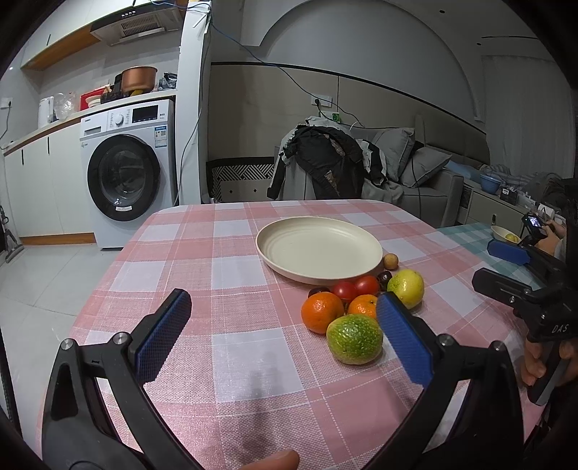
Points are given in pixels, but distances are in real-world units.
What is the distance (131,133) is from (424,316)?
130.0cm

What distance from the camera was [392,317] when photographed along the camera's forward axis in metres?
0.088

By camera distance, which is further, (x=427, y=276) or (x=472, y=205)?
(x=472, y=205)

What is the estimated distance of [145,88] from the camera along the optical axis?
0.921 metres

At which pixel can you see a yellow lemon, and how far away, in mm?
(406, 287), 215 mm

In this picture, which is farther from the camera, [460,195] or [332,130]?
[460,195]

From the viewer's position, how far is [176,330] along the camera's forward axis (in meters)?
0.089

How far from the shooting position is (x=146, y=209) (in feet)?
3.359

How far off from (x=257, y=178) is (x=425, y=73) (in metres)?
2.213

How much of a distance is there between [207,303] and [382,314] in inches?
7.94

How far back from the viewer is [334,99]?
62.80 inches

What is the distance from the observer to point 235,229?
0.432m

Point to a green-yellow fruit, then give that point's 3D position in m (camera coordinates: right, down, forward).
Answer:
(355, 338), at (0.058, 0.090, 0.156)

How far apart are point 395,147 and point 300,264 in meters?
1.405

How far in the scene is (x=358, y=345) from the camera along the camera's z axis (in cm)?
15.3

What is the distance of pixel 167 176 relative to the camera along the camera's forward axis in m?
1.031

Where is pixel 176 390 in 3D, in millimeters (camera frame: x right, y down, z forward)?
(-89, 137, 133)

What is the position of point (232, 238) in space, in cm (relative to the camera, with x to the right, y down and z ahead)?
(-9.1, 2.1, 39.6)

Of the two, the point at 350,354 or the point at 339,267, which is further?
the point at 339,267

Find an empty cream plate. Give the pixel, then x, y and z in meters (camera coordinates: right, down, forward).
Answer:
(318, 250), at (0.058, 0.038, 0.362)
